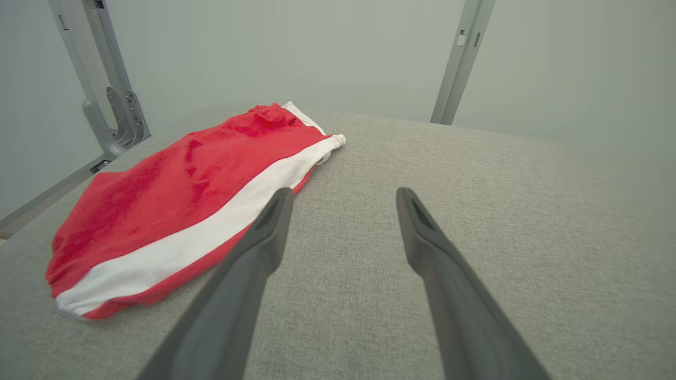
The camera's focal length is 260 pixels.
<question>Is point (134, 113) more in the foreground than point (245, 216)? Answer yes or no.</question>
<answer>No</answer>
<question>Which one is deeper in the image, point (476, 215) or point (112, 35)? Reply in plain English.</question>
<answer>Probably point (112, 35).</answer>
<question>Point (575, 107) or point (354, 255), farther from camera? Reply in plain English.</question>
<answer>The more distant is point (575, 107).</answer>
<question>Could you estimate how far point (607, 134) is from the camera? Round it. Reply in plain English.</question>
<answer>The depth is 0.74 m.</answer>
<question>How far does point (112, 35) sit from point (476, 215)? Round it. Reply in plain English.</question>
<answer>About 1.03 m.</answer>
